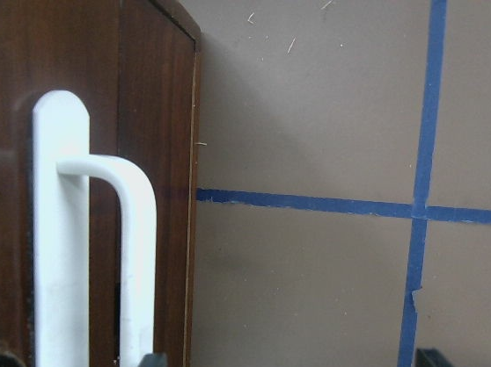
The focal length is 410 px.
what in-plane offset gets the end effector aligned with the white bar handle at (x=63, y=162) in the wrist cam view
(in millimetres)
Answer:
Left: 78 mm / up: 77 mm
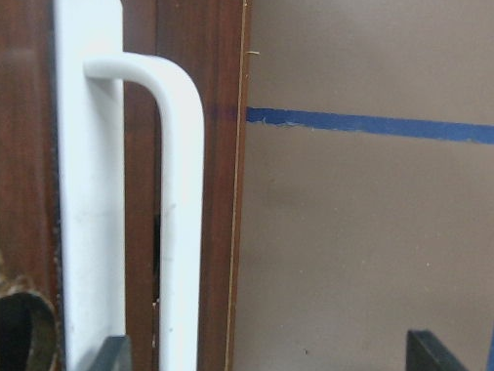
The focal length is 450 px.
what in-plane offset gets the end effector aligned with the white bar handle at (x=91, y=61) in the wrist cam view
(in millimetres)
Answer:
Left: 50 mm / up: 93 mm
